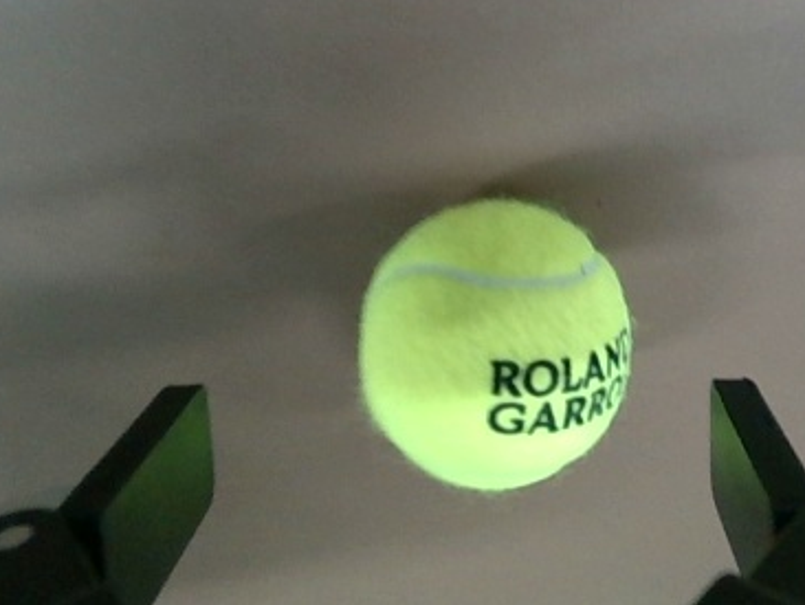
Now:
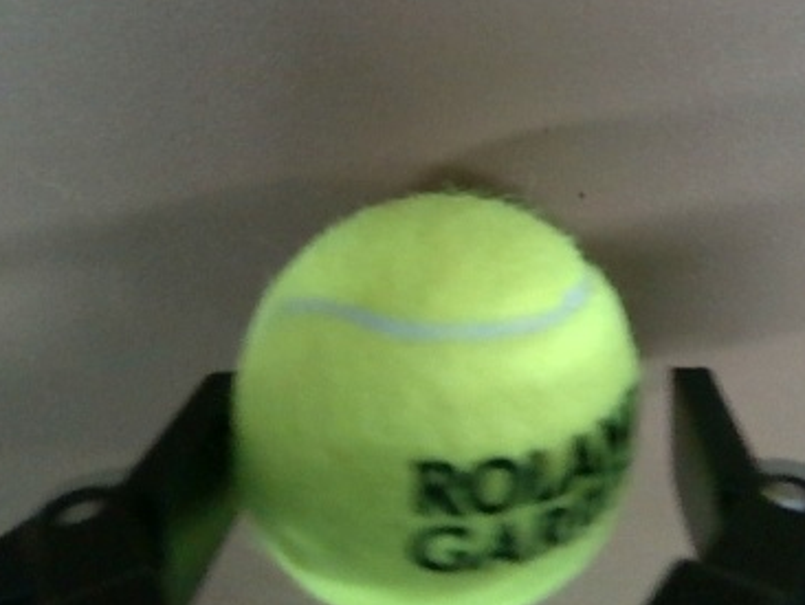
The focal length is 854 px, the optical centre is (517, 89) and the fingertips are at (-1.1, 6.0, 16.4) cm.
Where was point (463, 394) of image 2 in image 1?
[521, 321]
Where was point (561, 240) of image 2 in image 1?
[580, 233]
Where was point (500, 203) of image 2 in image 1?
[538, 207]
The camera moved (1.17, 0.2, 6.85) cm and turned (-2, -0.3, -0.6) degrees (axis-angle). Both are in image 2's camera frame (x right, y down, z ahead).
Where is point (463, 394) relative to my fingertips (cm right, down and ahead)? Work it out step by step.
In image 1: (521, 321)
Lens distortion: small
With the camera's turn undone = (521, 321) rotated by (2, 0.3, 0.6) degrees = (523, 289)
Parallax in y = 289 - 394 = -105 px
Pixels from centre = 289 - 89 = 200 px
Depth = (focal length * move down - pixels from centre * move ahead) / parallax = (854 * 0.2 - 200 * 6.85) / (-105) = (170.8 - 1370) / (-105) = -1199.2 / (-105) = 11.4 cm
Right of the camera = (x - centre x) * depth / focal length = (463 - 517) * 11.4 / 854 = -0.7 cm
Down from the camera = (y - centre y) * depth / focal length = (394 - 89) * 11.4 / 854 = 4.1 cm
From the fingertips = (right, down, depth) - fingertips = (-0.7, 4.1, 11.4) - (-1.1, 6.0, 16.4) = (0.4, -1.9, -5.0) cm
Would the fingertips close on that exact spot? no
